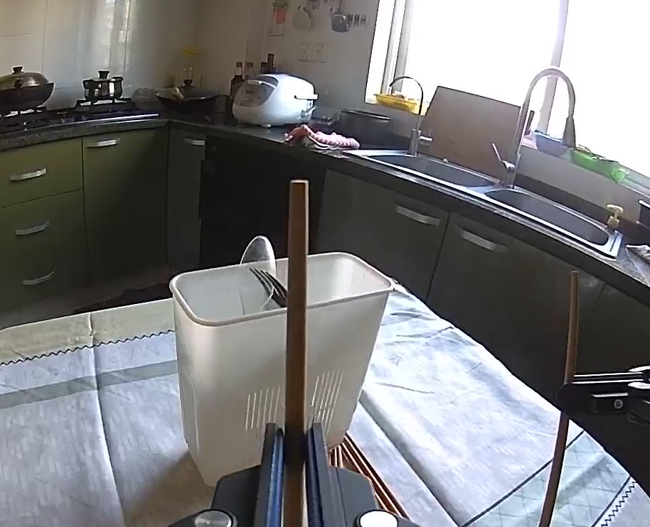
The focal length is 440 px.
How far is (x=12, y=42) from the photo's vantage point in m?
1.451

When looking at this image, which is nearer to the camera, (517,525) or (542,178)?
(517,525)

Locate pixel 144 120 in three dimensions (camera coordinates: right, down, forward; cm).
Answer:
(-72.7, -61.6, 164.0)

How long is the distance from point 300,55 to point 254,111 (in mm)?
523

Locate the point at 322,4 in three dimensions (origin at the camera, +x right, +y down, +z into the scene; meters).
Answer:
(0.011, -1.196, 1.758)

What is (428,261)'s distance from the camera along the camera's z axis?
3.593 ft

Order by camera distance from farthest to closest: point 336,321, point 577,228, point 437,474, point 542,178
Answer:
point 542,178, point 577,228, point 437,474, point 336,321

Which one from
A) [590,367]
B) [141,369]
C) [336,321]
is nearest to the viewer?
[336,321]

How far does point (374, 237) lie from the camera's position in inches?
47.01

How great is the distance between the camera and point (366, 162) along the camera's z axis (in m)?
1.198

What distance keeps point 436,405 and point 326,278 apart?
0.203m

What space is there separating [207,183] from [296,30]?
89.8 centimetres

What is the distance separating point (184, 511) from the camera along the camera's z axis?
27.1 cm

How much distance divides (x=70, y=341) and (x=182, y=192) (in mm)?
1449

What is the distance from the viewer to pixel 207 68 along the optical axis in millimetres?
2168

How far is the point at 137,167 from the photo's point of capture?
1708mm

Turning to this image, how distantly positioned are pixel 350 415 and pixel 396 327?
0.232m

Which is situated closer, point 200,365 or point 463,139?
point 200,365

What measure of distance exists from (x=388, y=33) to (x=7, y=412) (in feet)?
6.130

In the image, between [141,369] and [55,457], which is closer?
[55,457]

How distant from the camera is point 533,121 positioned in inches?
55.74

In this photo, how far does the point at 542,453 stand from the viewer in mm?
383

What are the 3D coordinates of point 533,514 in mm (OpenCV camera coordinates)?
(190, 211, 308)
